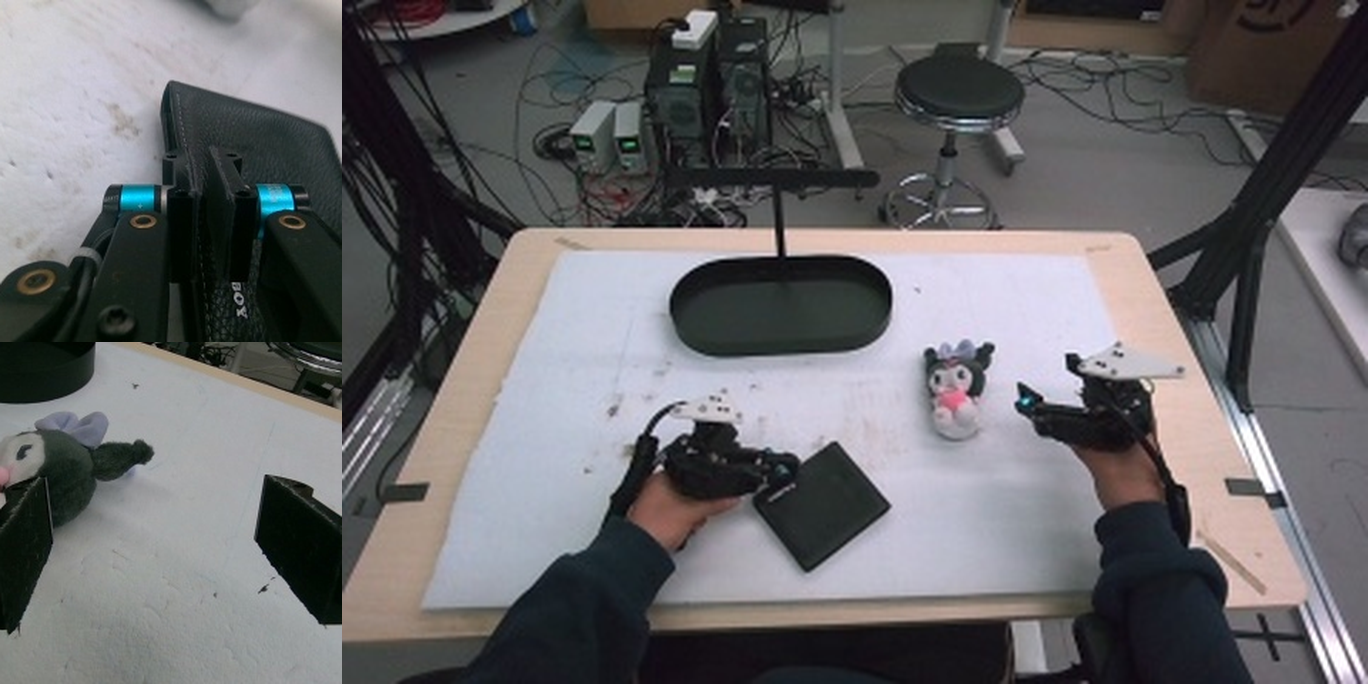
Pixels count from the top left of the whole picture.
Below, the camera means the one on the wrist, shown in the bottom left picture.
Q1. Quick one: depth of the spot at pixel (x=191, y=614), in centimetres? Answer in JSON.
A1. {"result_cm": 17.2}

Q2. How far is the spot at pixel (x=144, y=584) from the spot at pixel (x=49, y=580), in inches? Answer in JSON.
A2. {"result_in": 2.1}

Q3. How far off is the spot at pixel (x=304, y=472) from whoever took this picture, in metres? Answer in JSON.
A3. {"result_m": 0.277}

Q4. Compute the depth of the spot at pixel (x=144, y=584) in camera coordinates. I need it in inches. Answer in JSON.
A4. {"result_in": 7.0}

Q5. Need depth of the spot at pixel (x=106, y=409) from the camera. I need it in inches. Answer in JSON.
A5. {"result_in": 11.1}

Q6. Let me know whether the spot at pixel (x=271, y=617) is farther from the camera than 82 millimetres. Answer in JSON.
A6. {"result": true}

